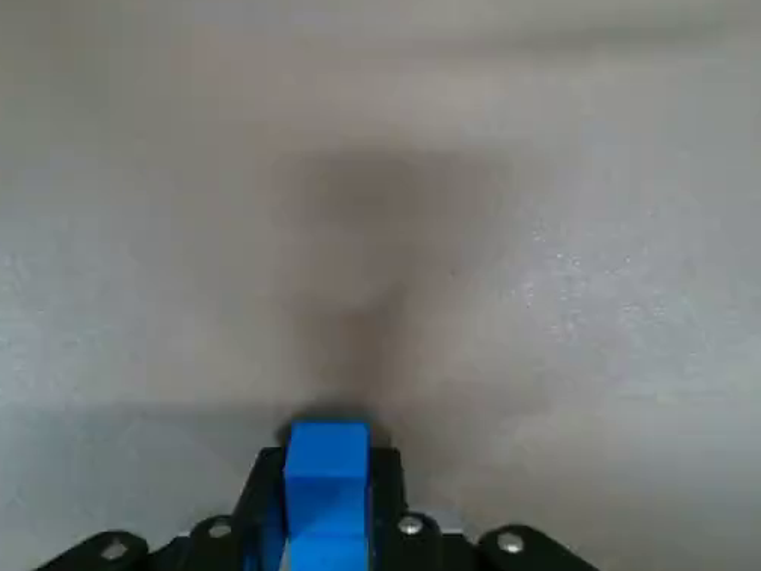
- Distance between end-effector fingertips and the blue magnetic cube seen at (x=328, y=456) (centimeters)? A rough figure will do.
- My estimate: 2 cm.
